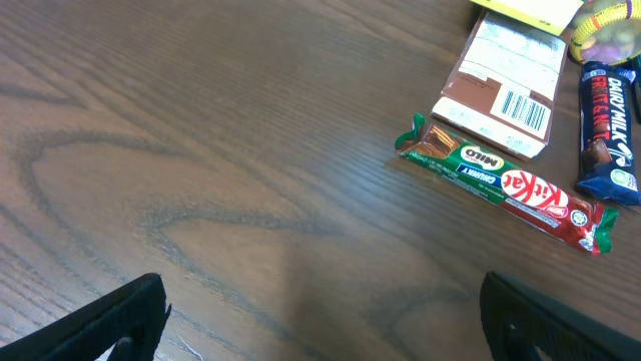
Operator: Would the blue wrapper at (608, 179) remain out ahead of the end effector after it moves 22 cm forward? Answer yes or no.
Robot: No
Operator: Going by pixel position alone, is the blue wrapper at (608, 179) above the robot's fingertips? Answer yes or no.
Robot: Yes
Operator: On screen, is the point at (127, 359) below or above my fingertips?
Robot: Below
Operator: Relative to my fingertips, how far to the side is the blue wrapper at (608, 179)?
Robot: Right 0.187 m
